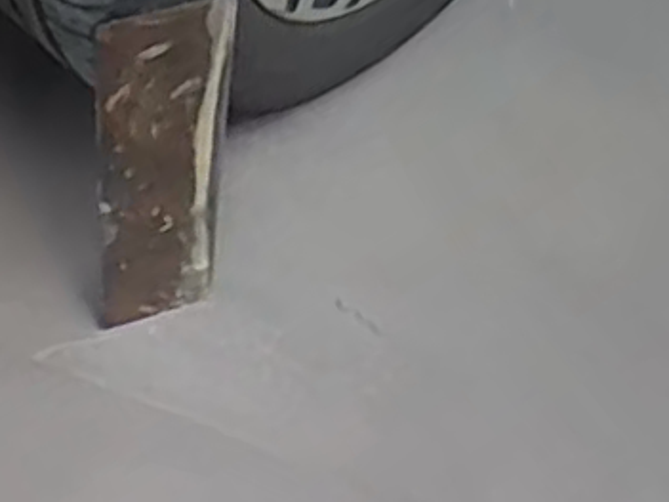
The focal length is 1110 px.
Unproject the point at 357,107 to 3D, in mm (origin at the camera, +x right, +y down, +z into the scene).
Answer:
(17, -126, 1004)

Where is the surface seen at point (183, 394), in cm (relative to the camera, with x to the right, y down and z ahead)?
(-11.2, 10.7, 82.5)

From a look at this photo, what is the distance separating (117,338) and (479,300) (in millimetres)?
286

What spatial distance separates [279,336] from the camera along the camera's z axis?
0.887m

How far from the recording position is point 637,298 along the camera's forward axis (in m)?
0.895

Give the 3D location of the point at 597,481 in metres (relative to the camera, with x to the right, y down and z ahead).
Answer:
(0.187, 0.170, 0.873)

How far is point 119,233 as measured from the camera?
75.3 centimetres

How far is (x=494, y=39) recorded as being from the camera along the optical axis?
3.927 feet

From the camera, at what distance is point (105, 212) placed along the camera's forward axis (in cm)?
73.2

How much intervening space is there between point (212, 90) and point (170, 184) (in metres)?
0.077

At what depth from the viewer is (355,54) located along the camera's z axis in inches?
38.48

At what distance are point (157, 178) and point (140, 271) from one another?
0.276 feet

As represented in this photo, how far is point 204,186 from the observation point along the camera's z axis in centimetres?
75.7

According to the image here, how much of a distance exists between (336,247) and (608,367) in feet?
0.725

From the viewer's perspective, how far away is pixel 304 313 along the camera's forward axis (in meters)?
0.896

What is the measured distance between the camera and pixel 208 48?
0.687m

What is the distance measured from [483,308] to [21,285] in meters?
0.359

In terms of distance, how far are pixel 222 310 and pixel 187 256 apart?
78mm
